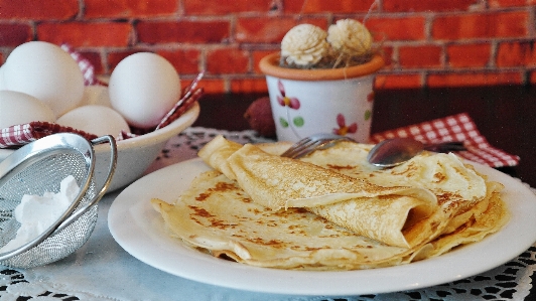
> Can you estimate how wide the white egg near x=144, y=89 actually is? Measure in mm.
52
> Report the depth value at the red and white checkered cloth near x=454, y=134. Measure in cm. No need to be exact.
78
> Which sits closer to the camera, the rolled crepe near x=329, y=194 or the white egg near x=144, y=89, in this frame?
rolled crepe
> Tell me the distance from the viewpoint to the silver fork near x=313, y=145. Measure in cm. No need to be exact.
68
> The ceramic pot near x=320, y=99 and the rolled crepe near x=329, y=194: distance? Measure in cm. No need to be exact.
18
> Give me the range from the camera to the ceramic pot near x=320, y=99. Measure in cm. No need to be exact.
72
